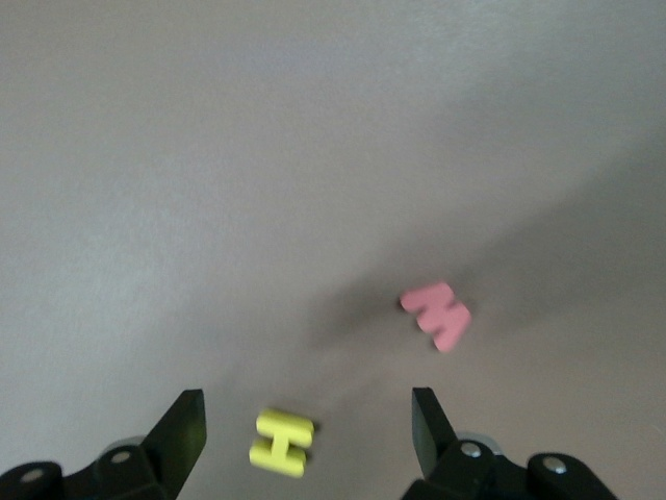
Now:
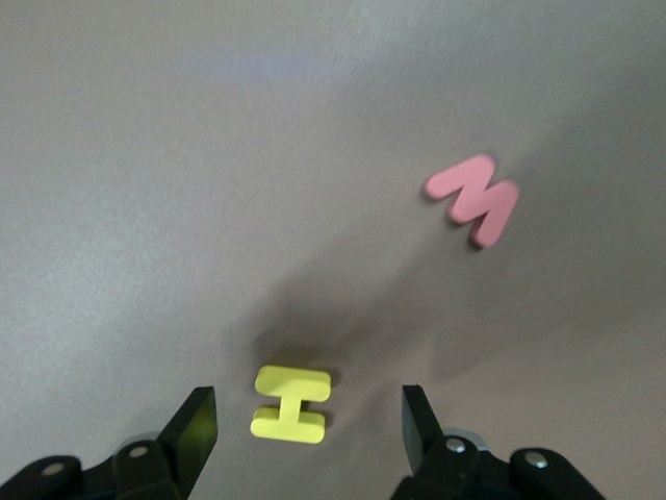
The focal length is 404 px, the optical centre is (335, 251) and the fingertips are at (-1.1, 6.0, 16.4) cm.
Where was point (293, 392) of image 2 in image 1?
[283, 432]
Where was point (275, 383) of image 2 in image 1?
[270, 424]
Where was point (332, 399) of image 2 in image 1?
[313, 441]
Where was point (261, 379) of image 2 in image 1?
[261, 419]
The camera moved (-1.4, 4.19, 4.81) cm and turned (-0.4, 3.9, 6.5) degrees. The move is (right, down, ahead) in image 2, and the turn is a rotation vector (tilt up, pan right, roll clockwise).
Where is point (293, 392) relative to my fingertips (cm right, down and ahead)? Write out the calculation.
In image 1: (283, 432)
Lens distortion: small
Corrected for the turn = (283, 432) rotated by (0.4, -3.9, -6.5) degrees = (276, 437)
Disparity in y = 437 - 392 = 45 px
Pixels from centre = 437 - 251 = 186 px
Depth = (focal length · move down - pixels from centre · move ahead) / disparity = (404 · 4.19 - 186 · 4.81) / 45 = (1692.76 - 894.66) / 45 = 798.1 / 45 = 17.7 cm
Right of the camera = (x - centre x) · depth / focal length = (293 - 335) · 17.7 / 404 = -1.8 cm
Down from the camera = (y - centre y) · depth / focal length = (392 - 251) · 17.7 / 404 = 6.2 cm
Offset = (right, down, depth) - fingertips = (-1.8, 6.2, 17.7) - (-1.1, 6.0, 16.4) = (-0.7, 0.2, 1.3) cm
Between the fingers? maybe
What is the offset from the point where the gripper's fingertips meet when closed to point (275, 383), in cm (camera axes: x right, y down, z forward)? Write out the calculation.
In image 1: (270, 424)
Lens distortion: small
Corrected for the turn = (270, 424) rotated by (0.4, -3.9, -6.5) degrees = (262, 431)
Disparity in y = 431 - 383 = 48 px
Pixels from centre = 431 - 251 = 180 px
Depth = (focal length · move down - pixels from centre · move ahead) / disparity = (404 · 4.19 - 180 · 4.81) / 48 = (1692.76 - 865.8) / 48 = 826.96 / 48 = 17.2 cm
Right of the camera = (x - centre x) · depth / focal length = (275 - 335) · 17.2 / 404 = -2.6 cm
Down from the camera = (y - centre y) · depth / focal length = (383 - 251) · 17.2 / 404 = 5.6 cm
Offset = (right, down, depth) - fingertips = (-2.6, 5.6, 17.2) - (-1.1, 6.0, 16.4) = (-1.5, -0.4, 0.8) cm
Between the fingers? maybe
